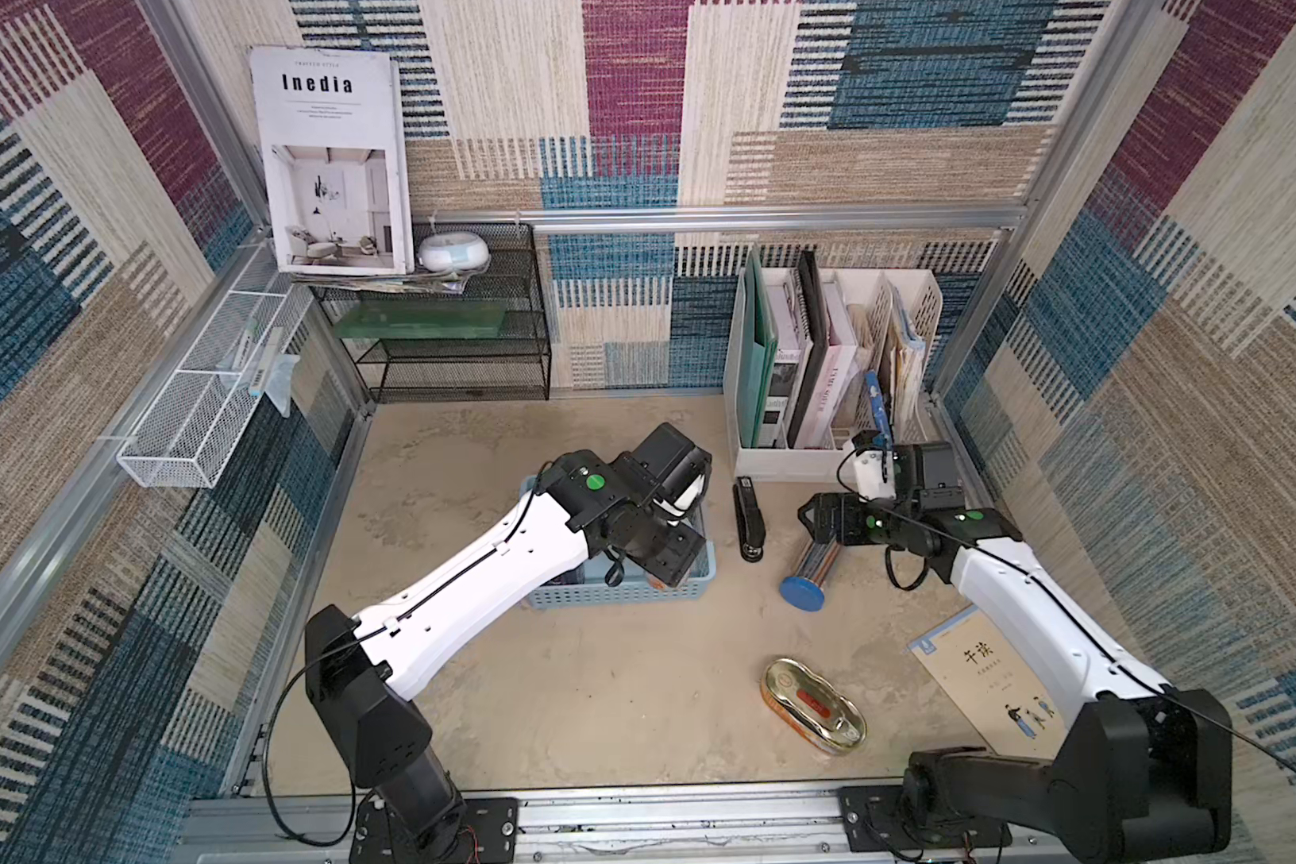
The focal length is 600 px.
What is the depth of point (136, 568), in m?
0.701
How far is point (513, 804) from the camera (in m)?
0.765
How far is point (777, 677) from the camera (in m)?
0.833
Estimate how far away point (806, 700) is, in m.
0.816
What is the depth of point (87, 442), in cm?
63.7
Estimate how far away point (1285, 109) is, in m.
0.598
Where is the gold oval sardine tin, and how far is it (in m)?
(823, 716), 0.804 m
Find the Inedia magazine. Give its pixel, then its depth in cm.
(337, 147), 78.5 cm
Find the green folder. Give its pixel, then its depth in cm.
(757, 340), 86.4 cm
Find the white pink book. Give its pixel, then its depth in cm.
(829, 364), 88.0 cm
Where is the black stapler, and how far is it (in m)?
(746, 503), 1.032 m
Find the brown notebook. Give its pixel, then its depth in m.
(958, 657), 0.879 m
